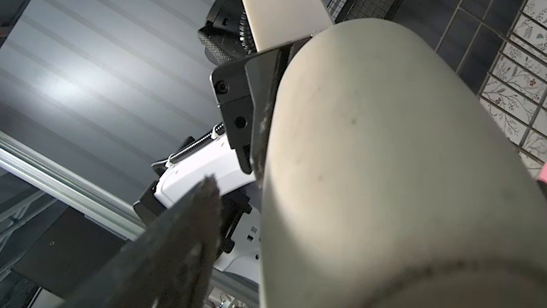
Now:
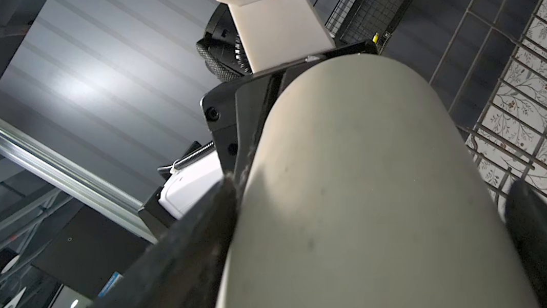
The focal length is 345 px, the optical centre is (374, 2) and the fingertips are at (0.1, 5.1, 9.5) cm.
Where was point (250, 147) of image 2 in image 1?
[267, 104]
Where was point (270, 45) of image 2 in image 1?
[276, 24]
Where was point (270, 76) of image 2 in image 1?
[278, 50]
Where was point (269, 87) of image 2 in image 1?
[279, 57]
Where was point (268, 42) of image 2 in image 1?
[274, 20]
